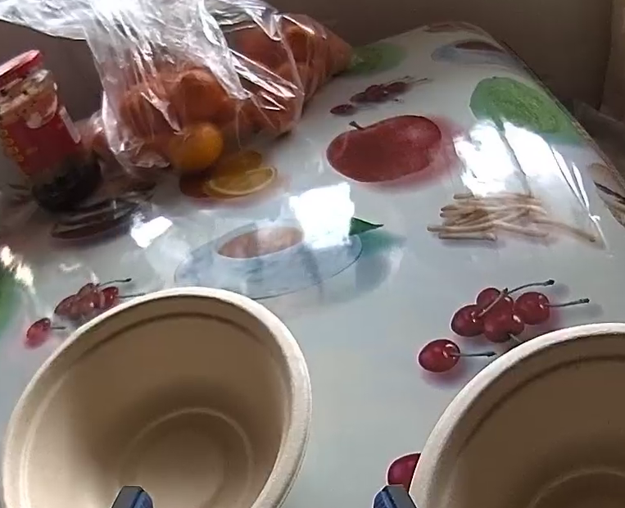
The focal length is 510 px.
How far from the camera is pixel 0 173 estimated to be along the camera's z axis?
0.413 m

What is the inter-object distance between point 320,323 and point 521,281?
0.103 metres

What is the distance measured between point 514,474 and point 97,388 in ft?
0.582

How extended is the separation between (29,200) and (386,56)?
14.61 inches

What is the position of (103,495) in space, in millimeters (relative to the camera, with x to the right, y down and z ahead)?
(-91, 103, 188)

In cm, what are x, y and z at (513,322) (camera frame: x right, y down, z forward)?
(9.4, 2.8, 22.2)

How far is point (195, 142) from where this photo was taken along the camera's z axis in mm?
362

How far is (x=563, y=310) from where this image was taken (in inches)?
8.52

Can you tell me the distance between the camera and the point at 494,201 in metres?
0.282

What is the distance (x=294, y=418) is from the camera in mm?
151

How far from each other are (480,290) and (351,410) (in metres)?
0.089

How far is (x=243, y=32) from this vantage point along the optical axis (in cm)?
38.1

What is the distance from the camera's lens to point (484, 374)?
15.3cm

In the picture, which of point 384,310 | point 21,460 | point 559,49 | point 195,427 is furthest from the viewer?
point 559,49

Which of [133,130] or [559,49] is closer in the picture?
[133,130]

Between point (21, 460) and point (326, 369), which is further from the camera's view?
point (326, 369)

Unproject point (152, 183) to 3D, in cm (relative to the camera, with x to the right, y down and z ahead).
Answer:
(-12.6, -6.0, 39.1)

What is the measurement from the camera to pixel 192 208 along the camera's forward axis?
13.69 inches

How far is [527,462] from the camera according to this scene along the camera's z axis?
155 mm

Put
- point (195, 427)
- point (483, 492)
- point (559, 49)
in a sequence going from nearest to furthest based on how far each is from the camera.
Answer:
point (483, 492) < point (195, 427) < point (559, 49)

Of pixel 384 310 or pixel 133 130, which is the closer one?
pixel 384 310

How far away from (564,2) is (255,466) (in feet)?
1.971

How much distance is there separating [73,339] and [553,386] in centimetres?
19.6
